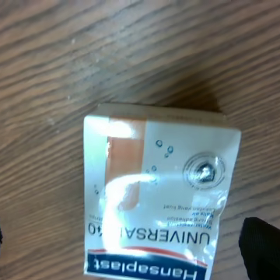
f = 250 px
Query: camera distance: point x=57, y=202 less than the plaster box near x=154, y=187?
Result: No
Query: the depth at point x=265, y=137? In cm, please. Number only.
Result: 16.6
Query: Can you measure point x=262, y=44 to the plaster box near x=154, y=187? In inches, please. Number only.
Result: 4.0
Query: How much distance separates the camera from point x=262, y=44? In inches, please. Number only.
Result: 5.9
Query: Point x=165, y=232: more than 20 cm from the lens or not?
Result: No
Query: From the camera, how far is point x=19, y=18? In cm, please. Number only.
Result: 14.7
